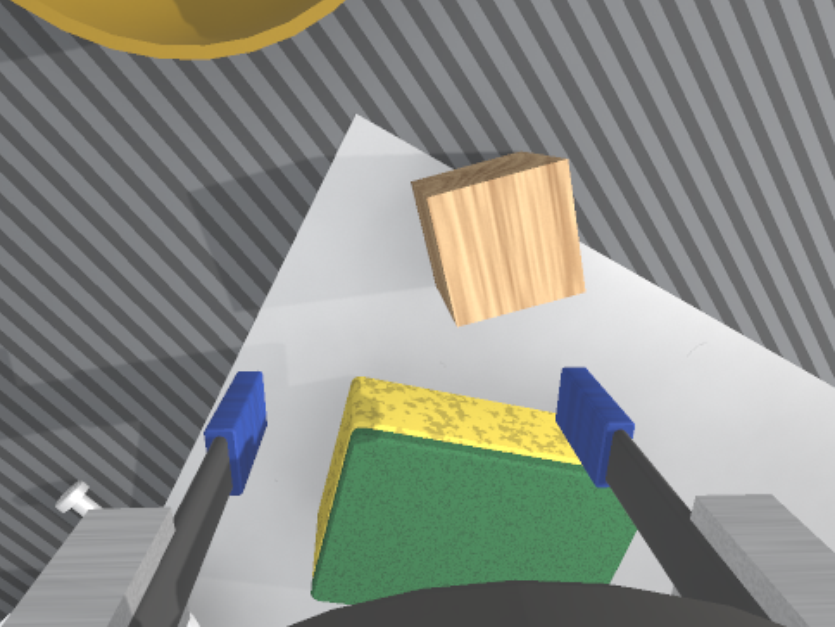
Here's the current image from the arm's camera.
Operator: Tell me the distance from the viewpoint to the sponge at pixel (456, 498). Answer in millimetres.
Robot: about 158 millimetres
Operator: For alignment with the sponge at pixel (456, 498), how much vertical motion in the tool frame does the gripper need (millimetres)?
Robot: down: 42 millimetres
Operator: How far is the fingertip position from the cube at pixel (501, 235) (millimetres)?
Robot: about 50 millimetres
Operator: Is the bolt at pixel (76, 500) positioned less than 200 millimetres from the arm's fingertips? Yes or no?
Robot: yes
